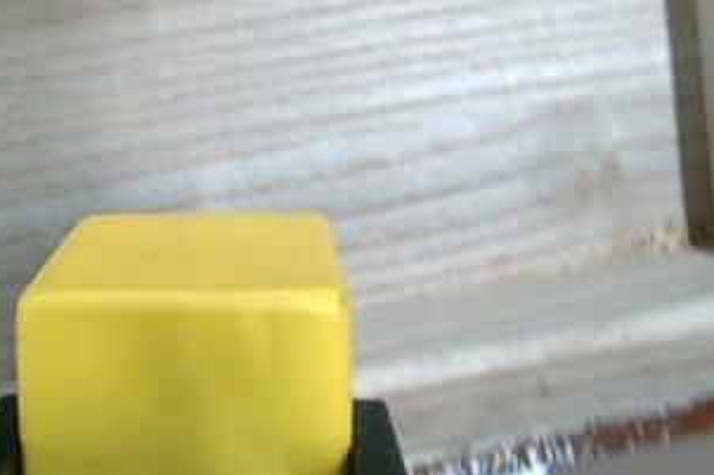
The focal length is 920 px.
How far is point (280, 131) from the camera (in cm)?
27.2
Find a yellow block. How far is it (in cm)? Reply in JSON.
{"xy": [183, 339], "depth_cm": 13.4}
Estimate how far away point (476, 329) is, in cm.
25.7
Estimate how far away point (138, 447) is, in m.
0.136
